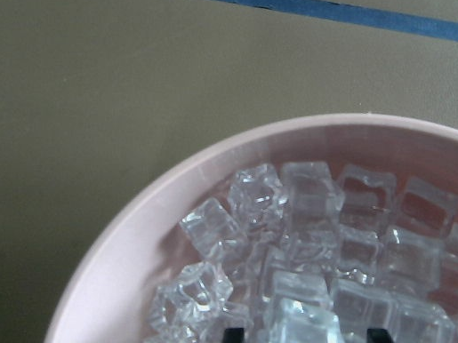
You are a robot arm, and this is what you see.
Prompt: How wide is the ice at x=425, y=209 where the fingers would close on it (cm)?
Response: 2.5 cm

